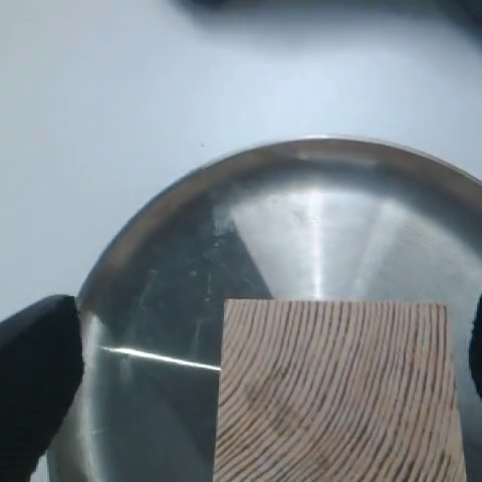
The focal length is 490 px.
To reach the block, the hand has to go right.
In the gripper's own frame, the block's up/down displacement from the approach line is 4 centimetres down.
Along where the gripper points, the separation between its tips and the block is 3 centimetres.
